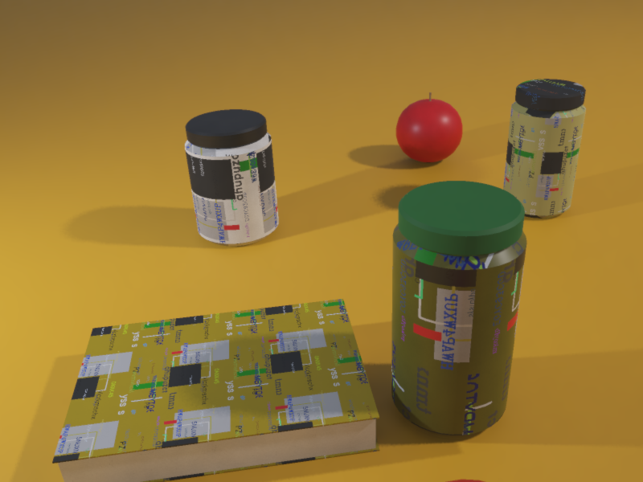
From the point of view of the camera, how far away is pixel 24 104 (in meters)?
1.10

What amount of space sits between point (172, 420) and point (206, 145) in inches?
10.70

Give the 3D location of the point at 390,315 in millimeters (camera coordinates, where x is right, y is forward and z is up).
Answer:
(55, 501, -59)

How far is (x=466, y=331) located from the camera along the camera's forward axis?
34.3 cm

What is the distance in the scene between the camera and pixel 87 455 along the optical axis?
352 mm

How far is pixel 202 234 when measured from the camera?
62.0cm

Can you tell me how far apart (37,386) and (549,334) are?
0.38 metres

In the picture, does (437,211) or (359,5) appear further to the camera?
(359,5)

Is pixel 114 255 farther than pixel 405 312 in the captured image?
Yes

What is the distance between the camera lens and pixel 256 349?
42.7 cm

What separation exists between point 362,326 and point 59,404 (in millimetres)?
224

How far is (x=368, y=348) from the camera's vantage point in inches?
18.36

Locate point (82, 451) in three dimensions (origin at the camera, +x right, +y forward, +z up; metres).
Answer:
(-0.135, 0.355, -0.119)

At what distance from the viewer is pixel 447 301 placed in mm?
335

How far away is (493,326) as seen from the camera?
1.131ft

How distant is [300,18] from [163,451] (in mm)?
1575

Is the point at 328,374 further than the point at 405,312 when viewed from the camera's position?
Yes

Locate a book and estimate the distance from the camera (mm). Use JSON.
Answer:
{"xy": [218, 395], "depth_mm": 389}

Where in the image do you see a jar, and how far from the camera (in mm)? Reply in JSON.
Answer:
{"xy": [231, 176], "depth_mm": 573}
